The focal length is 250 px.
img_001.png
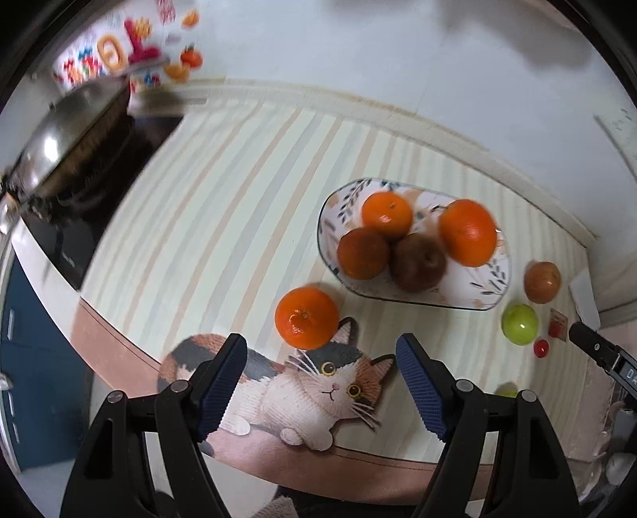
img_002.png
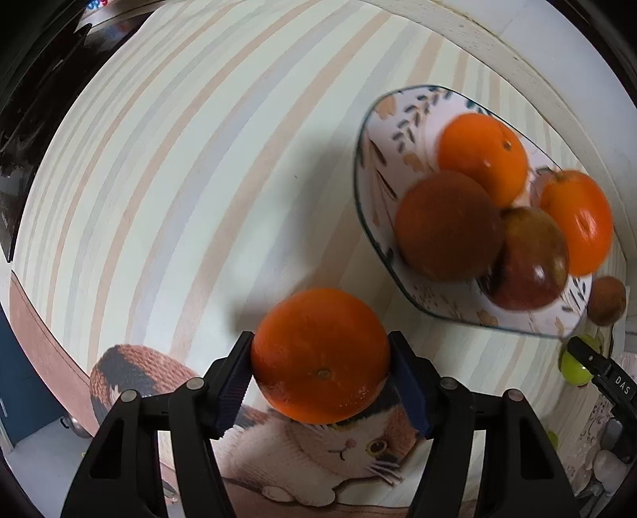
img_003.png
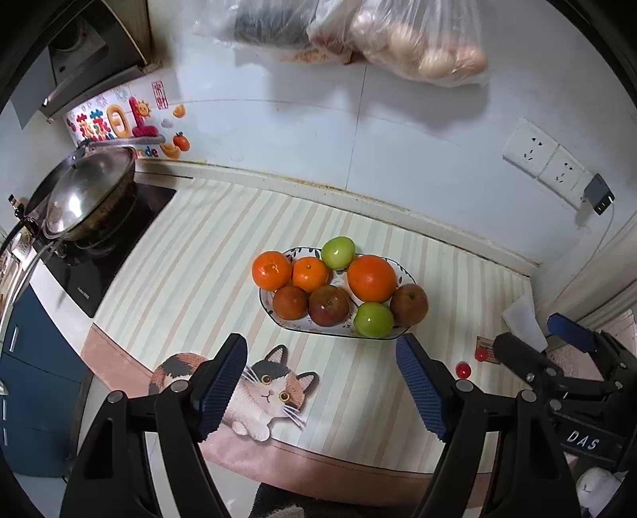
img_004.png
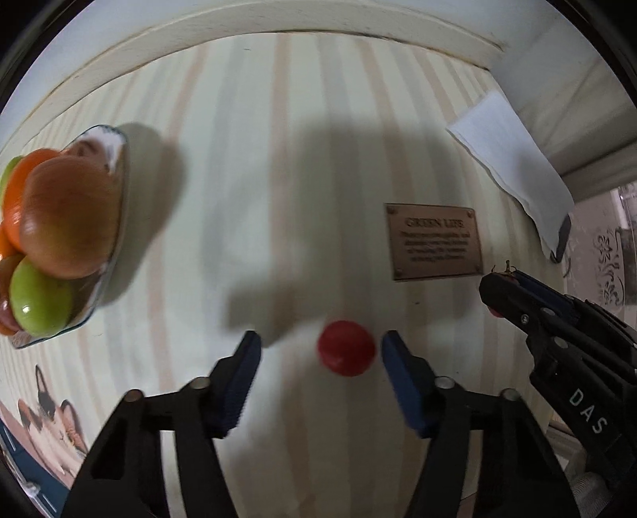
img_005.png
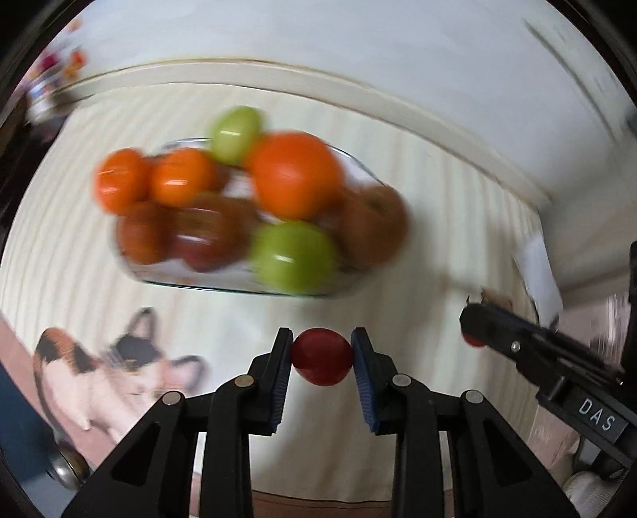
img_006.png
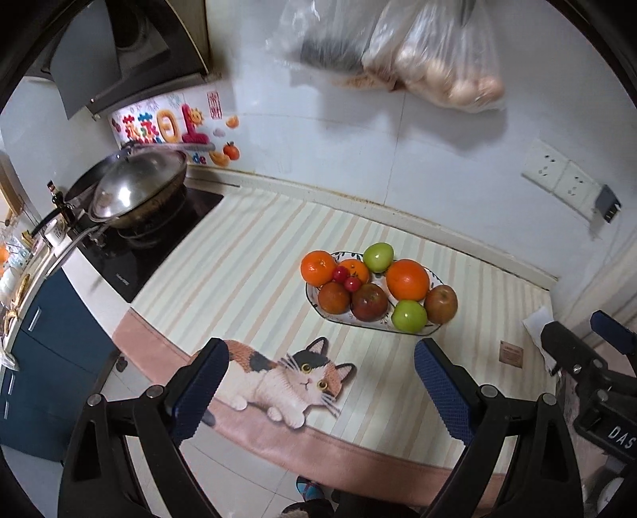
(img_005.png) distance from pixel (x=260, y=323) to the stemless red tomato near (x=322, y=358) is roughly 4.4 inches
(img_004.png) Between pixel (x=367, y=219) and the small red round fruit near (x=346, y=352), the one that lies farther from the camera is pixel (x=367, y=219).
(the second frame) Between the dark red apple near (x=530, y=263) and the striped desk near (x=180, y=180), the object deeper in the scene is the striped desk.
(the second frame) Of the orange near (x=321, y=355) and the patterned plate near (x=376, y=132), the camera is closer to the orange.
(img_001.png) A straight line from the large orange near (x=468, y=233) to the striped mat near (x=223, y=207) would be 12.4 inches long.
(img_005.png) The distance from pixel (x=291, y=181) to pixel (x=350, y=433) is 9.0 inches.
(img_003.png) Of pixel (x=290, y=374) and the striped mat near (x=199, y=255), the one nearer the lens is pixel (x=290, y=374).
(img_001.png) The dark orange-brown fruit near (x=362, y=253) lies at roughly 9.3 inches from the camera.
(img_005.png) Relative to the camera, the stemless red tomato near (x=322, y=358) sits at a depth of 4.3 inches.
